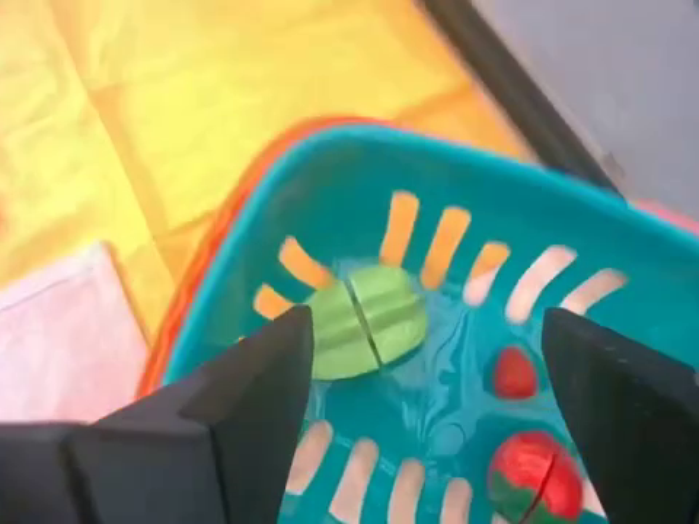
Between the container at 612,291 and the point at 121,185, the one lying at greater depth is the point at 121,185.
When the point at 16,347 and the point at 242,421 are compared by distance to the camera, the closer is the point at 242,421.
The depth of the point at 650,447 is 64 mm.
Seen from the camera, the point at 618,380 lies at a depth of 72 mm.
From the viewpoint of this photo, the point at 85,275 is 284 mm away.
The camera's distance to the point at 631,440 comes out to 68 mm.
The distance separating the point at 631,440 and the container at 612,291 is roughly 187 mm.
